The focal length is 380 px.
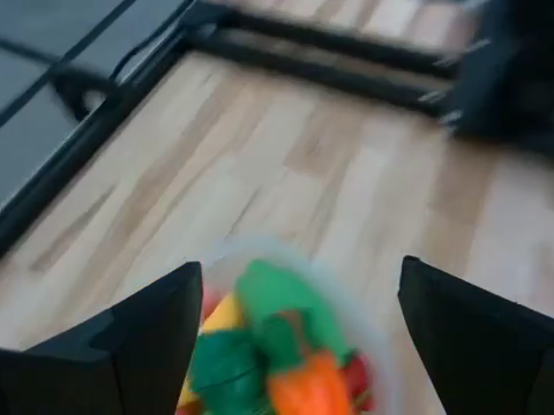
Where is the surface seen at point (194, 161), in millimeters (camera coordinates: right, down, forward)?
(-82, -45, 369)

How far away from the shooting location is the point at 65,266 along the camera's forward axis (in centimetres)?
31.8

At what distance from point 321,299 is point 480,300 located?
165 mm

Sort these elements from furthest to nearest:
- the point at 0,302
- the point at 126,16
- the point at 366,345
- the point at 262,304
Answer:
the point at 126,16, the point at 0,302, the point at 366,345, the point at 262,304

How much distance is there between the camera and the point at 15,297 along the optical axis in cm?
30.6

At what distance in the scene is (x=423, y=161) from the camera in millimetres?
350

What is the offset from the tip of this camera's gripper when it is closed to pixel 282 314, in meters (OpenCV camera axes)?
(-0.003, 0.037, 0.090)

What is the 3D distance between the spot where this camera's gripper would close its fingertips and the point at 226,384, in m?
0.12

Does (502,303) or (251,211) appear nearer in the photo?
(502,303)

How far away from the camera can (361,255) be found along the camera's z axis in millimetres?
306

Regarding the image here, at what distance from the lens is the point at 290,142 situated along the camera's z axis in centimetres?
37.3

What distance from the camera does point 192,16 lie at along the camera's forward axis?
0.46 metres

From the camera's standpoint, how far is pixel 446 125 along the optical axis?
35.6 cm

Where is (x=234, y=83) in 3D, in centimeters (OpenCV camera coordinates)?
(-4.8, -14.1, 42.5)

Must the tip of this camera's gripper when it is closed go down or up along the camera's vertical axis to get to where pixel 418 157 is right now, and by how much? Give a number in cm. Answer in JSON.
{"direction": "up", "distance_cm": 6.7}

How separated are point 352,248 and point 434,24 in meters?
0.31

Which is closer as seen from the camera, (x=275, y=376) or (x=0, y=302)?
(x=275, y=376)

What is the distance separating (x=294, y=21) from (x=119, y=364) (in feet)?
1.53

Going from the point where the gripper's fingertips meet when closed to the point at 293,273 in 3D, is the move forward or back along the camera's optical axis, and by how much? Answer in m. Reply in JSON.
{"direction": "forward", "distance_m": 0.148}

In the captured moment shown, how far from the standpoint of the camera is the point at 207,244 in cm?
32.0

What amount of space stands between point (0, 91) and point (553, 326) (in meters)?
2.35

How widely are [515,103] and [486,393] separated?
0.33m

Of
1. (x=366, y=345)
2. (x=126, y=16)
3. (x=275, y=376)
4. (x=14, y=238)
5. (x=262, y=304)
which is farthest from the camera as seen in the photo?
(x=126, y=16)

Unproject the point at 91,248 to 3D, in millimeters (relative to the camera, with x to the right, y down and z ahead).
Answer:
(-165, 37, 325)

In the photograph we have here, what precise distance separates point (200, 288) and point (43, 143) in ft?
6.11

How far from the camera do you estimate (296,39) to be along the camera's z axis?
17.43 inches

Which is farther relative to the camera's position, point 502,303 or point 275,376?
point 275,376
